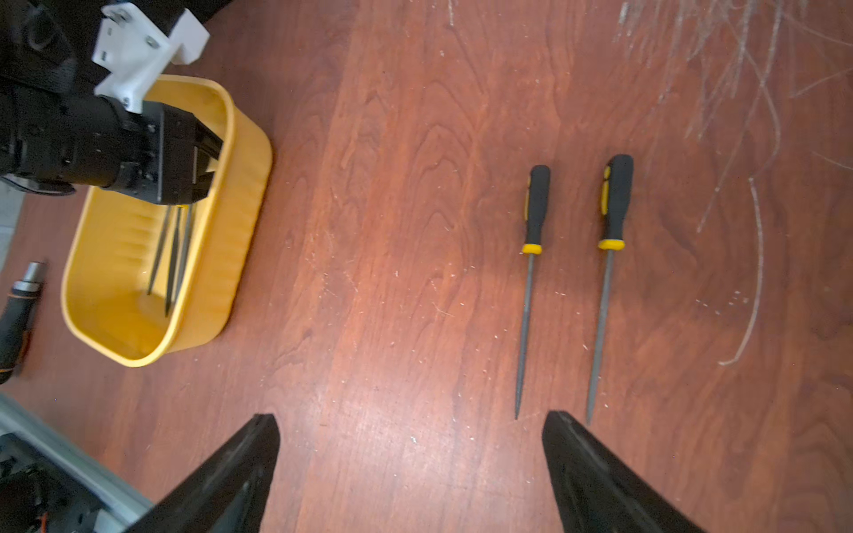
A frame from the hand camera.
Is the gripper going to be short of the yellow storage box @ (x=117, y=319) even after moving 350 mm in the direction it points? (yes/no)
Answer:
no
What left-right shift would put the TCP in line with the yellow storage box? Reply in plain English.
Answer:
Lining my fingers up with the yellow storage box takes a sideways move of 315 mm left.
